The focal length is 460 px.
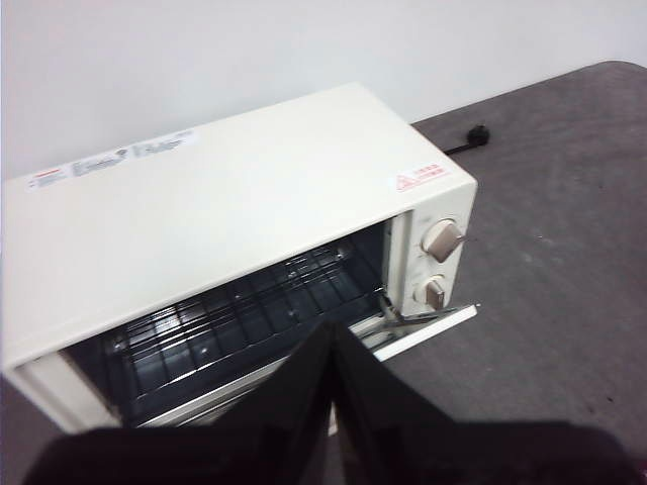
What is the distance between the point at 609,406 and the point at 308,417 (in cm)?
46.8

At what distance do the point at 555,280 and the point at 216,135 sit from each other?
16.70 inches

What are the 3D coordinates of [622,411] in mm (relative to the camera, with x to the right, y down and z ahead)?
(279, 162, 441)

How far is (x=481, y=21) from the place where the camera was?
75.1cm

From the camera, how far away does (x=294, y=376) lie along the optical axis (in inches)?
3.75

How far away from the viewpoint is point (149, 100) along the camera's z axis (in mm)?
603

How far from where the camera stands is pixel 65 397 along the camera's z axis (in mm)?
319

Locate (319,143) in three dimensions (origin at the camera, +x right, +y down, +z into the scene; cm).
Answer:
(-1.0, -9.2, 42.2)

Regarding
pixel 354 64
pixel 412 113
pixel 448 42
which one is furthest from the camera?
pixel 412 113

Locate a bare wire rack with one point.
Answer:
(258, 308)

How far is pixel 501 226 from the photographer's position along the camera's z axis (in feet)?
2.059

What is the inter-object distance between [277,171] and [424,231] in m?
0.136

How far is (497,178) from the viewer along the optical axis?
700 mm

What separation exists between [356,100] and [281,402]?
430 mm

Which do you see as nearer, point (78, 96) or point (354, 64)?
point (78, 96)

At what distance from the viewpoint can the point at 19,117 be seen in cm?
55.2

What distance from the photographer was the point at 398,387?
0.090m

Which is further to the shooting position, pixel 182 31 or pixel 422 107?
pixel 422 107
